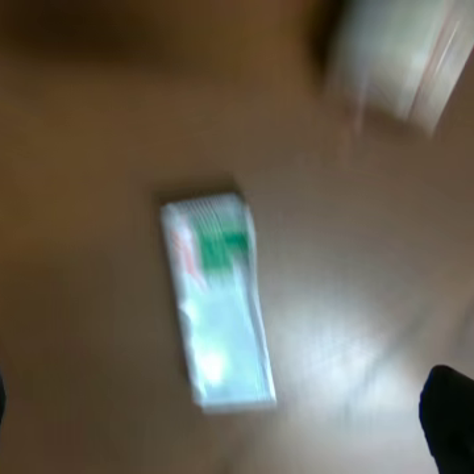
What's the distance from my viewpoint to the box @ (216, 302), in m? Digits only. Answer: 0.280
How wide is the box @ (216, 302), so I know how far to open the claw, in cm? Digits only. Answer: 5.5
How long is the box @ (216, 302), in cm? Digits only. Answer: 15.6
